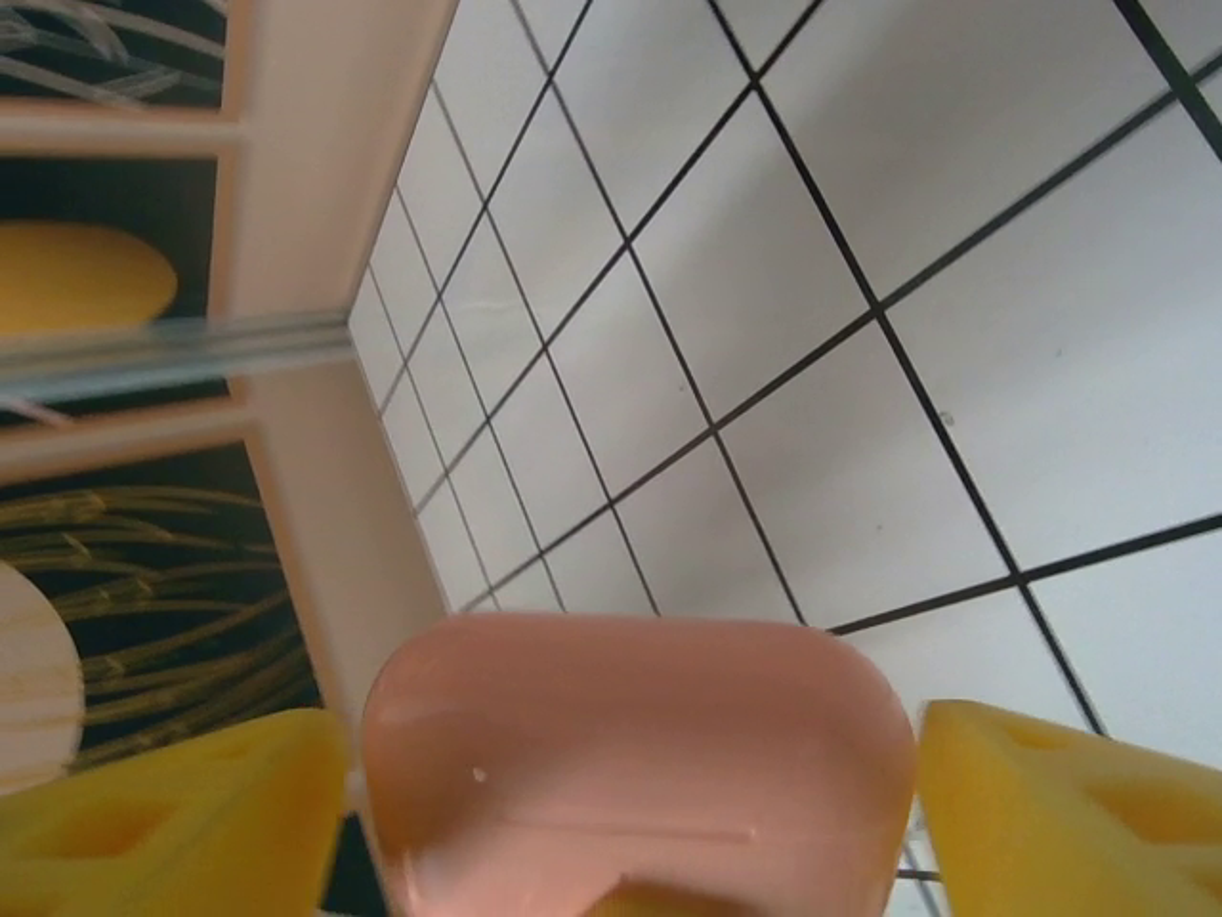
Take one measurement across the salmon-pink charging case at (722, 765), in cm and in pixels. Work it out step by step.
Real size ≈ 6.0 cm
Endpoints: (365, 765), (915, 765)
Size in pixels = 915 − 365 = 550 px
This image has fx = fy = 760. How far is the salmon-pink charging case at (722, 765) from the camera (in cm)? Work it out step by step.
Distance from the camera = focal length × real size ÷ size in pixels = 760 × 6.0 ÷ 550 = 8.3 cm
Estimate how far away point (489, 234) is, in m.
0.47
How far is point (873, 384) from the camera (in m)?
0.27
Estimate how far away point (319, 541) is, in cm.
70.4
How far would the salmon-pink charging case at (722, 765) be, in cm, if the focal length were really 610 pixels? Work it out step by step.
Distance from the camera = focal length × real size ÷ size in pixels = 610 × 6.0 ÷ 550 = 6.7 cm
